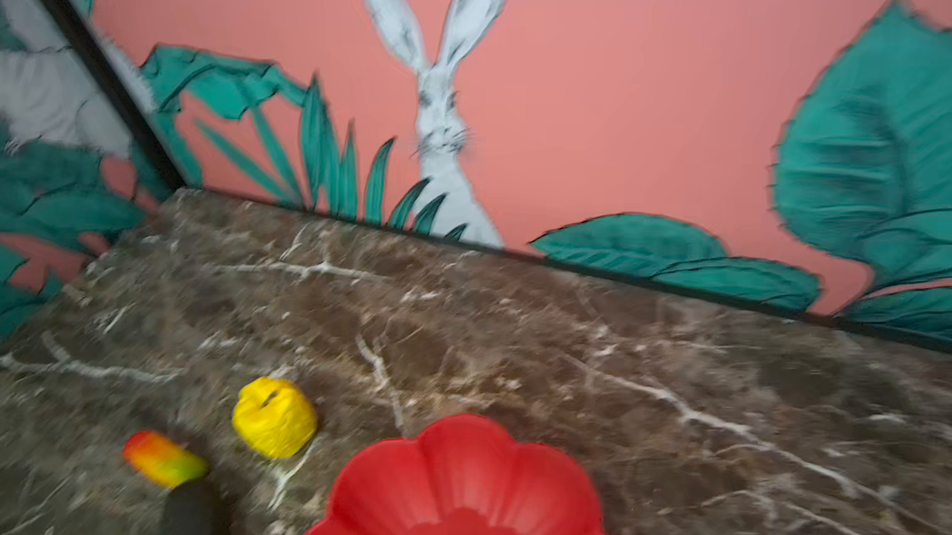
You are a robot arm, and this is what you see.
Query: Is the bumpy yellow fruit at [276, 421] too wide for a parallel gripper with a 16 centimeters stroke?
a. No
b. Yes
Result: a
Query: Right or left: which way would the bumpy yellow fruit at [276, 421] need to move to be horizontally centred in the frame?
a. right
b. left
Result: a
